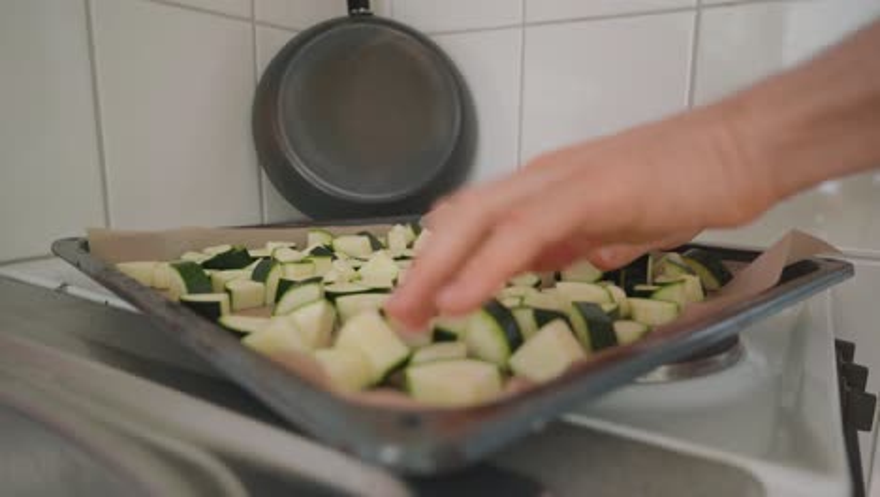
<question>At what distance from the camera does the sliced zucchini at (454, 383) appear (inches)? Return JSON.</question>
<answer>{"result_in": 10.6}</answer>
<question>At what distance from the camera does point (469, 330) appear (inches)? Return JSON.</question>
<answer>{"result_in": 13.5}</answer>
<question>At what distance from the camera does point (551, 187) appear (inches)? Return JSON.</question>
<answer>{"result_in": 11.3}</answer>
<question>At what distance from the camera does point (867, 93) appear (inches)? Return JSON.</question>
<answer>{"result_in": 10.7}</answer>
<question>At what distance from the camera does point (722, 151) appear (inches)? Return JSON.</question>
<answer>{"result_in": 11.3}</answer>
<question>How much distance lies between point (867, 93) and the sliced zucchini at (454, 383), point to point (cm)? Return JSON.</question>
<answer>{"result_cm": 19.5}</answer>
